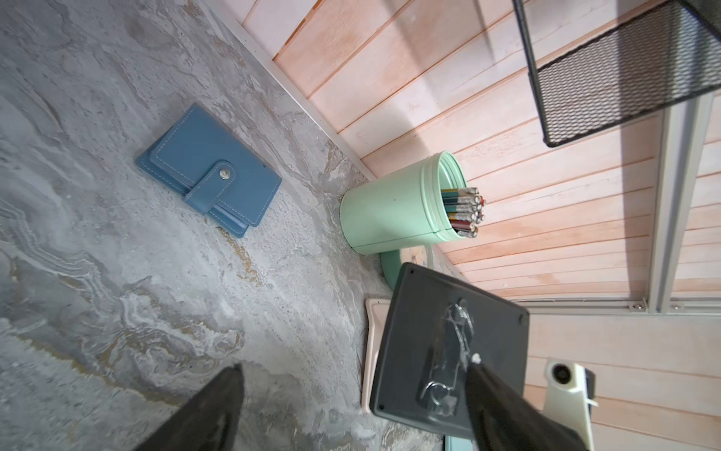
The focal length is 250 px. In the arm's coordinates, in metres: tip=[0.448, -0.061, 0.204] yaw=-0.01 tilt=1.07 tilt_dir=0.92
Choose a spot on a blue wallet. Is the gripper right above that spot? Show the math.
Blue wallet: at (196, 160)
Where the gripper would land: (192, 343)
Offset right in the picture ≈ -0.027 m
Offset up in the picture ≈ 0.145 m
Picture right, in the arm's axes = (cos(yaw), sin(yaw)) = (cos(-0.01), sin(-0.01)) = (1.000, -0.010)
Picture up, in the arm's axes = (-sin(yaw), cos(yaw)) = (0.010, 1.000)
Move = offset right × picture right + offset up × picture up = -0.027 × (1.000, -0.010) + 0.145 × (0.010, 1.000) = (-0.026, 0.145) m
Goal = tip + move = (0.448, -0.061) + (-0.026, 0.145) = (0.422, 0.084) m
Distance to move = √((-0.026)² + 0.145²) = 0.147 m
Lined up (within 0.02 m)? 0.147 ≥ 0.02, so no
